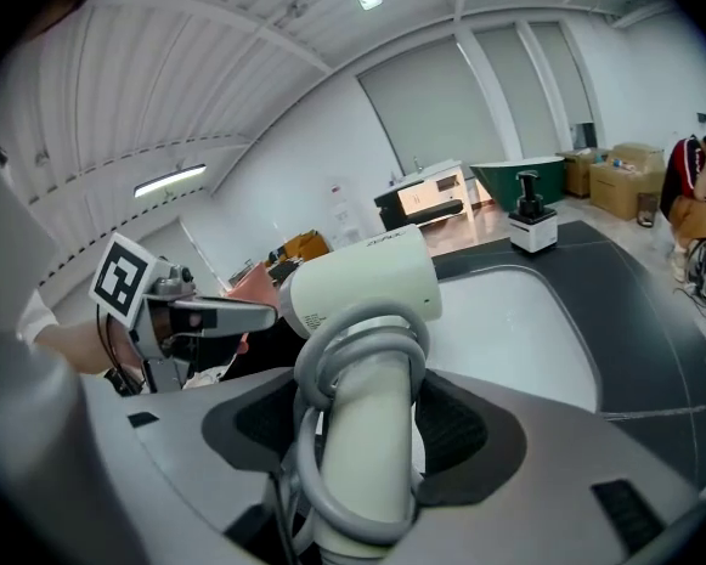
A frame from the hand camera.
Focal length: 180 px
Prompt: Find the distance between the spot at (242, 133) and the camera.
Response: 2.44 m, roughly.

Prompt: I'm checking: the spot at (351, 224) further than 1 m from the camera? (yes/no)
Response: Yes

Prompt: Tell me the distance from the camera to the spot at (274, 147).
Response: Maybe 2.74 m.

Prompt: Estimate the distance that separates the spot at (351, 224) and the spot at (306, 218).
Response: Just about 1.04 m.

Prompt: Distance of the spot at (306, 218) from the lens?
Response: 3.37 m, roughly.

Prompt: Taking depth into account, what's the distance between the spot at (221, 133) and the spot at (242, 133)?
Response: I'd say 0.46 m.

